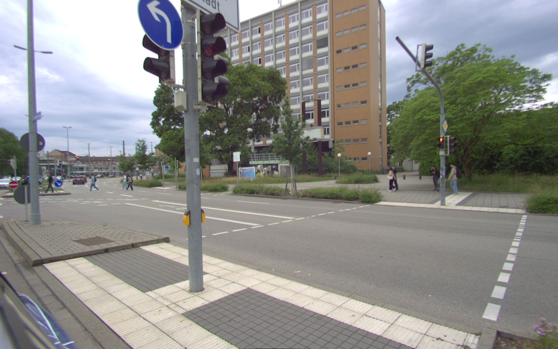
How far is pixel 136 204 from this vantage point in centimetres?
1760

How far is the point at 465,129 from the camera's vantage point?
15.8 meters

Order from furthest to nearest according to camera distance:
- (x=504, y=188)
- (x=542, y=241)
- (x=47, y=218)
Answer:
(x=504, y=188) > (x=47, y=218) > (x=542, y=241)

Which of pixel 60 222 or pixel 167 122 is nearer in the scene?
pixel 60 222

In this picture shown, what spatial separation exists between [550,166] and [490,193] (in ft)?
32.3

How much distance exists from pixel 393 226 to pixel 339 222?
5.67 ft

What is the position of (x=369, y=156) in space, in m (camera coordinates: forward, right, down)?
(56.52, 18.52, -3.16)

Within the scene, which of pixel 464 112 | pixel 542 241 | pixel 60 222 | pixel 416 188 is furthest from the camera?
pixel 416 188

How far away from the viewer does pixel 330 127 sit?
60760mm

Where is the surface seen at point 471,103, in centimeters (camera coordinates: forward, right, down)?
(1534, 1043, -357)

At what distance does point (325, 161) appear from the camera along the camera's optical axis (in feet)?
141

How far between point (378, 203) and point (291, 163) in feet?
21.7

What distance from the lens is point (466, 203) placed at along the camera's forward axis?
13857mm

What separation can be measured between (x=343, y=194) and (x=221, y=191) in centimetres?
1286

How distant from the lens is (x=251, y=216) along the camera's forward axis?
37.9 feet

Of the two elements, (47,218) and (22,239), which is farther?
(47,218)

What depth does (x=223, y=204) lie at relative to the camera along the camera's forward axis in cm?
1730

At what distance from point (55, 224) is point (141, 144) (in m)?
35.9

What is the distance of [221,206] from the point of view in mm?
15621

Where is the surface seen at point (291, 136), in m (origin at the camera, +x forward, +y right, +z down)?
(19.26, 1.14, -2.36)

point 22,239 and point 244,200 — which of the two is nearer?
point 22,239

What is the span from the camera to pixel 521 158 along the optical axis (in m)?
23.3

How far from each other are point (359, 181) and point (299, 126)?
11.0 meters
